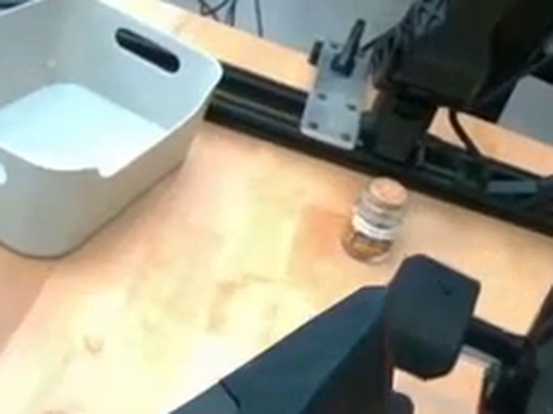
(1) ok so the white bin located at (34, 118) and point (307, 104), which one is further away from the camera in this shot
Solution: point (307, 104)
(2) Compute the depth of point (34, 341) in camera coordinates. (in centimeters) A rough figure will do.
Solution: 49 cm
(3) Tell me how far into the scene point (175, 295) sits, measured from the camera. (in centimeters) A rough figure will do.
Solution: 54 cm
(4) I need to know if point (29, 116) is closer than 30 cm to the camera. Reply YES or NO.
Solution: NO
